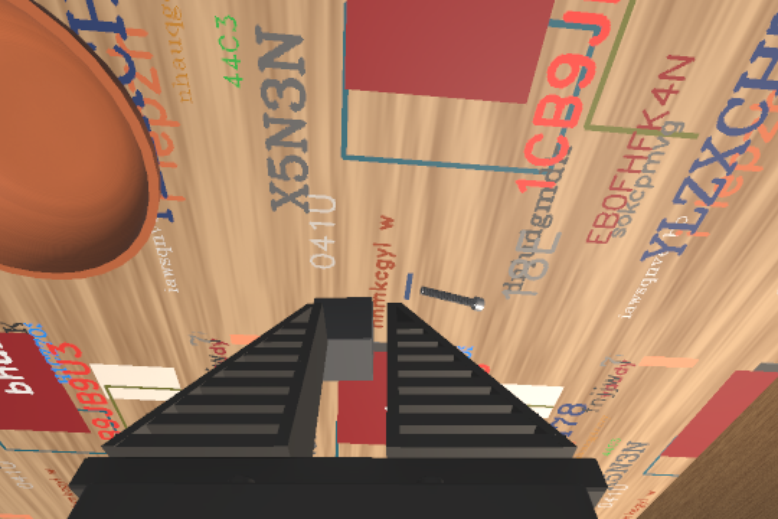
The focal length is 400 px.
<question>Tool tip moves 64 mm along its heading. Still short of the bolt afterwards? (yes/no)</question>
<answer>no</answer>
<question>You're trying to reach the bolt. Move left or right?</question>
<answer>My answer: right.</answer>
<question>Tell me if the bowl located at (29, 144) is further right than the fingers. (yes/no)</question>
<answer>no</answer>
